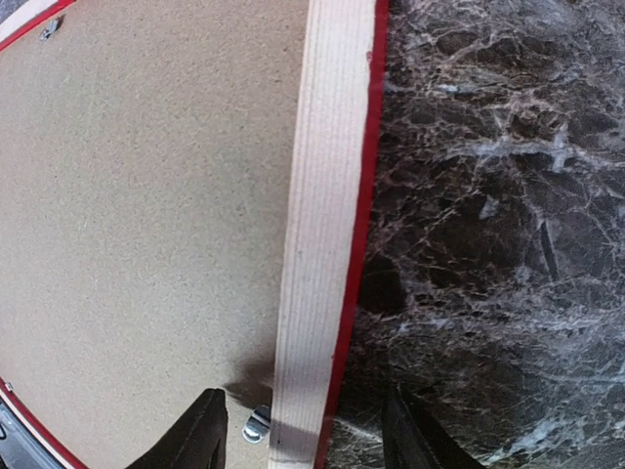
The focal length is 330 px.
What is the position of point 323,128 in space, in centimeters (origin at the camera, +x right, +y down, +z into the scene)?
(0.5, -2.6, 7.7)

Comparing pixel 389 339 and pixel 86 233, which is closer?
pixel 389 339

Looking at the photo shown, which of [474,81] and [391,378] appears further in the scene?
[391,378]

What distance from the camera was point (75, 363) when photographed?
0.147m

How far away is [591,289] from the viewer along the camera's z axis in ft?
0.226

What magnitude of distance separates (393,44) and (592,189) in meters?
0.067

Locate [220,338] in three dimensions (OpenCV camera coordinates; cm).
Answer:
(-2.8, 3.4, 10.5)

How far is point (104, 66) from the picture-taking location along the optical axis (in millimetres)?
103

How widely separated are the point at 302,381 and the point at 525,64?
10.8 centimetres

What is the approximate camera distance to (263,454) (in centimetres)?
11.2

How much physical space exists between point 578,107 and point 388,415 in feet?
0.346

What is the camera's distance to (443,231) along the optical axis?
8.3 centimetres

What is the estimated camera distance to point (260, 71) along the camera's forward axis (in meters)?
0.085

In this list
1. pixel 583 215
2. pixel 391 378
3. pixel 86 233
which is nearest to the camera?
pixel 583 215

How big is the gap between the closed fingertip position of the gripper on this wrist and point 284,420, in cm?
1.0

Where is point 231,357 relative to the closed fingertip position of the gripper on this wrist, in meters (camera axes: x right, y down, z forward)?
(-0.024, -0.011, 0.011)

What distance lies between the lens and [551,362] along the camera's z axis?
0.248 feet

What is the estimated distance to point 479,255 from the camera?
0.080 m

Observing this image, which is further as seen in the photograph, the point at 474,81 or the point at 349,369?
the point at 349,369

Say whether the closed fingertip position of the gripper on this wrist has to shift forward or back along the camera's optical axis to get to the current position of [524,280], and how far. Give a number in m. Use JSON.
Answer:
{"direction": "back", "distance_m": 0.017}

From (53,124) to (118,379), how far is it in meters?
0.124

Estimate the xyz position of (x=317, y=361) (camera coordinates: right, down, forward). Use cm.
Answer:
(0.4, 3.5, 8.8)

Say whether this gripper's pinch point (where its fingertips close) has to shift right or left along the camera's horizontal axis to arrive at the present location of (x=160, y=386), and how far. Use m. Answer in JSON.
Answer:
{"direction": "left", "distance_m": 0.060}

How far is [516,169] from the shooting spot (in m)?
0.073

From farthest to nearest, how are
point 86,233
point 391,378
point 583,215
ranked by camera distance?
1. point 86,233
2. point 391,378
3. point 583,215

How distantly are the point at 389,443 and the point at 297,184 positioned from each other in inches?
3.34

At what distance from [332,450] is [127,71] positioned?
15.7cm
